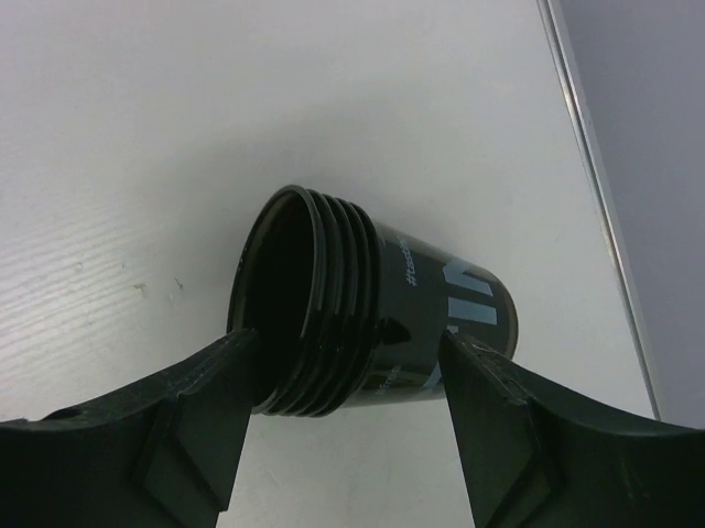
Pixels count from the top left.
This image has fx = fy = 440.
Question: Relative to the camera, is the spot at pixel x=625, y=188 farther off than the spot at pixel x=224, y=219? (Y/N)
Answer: Y

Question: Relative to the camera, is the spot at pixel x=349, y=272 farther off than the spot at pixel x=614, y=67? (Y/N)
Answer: N

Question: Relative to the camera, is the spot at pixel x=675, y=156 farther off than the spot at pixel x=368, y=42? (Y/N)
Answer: Y

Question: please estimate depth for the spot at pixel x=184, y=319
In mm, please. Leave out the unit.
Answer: 209

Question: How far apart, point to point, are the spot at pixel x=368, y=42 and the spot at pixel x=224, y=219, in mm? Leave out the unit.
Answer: 127

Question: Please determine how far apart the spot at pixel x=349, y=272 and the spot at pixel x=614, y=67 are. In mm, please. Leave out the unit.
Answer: 286

